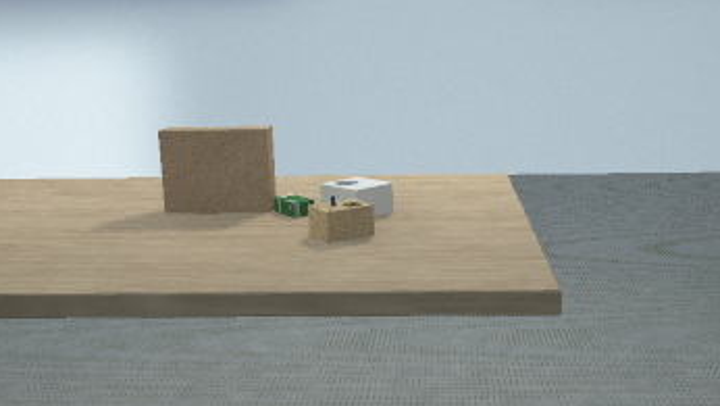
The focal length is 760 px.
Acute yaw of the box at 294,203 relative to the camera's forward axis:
34°
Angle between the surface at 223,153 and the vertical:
0°
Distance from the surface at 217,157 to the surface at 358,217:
309 millimeters
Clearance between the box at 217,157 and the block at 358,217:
178 millimeters
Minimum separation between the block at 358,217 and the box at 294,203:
115 millimeters
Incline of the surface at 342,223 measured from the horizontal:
90°
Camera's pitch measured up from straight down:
78°
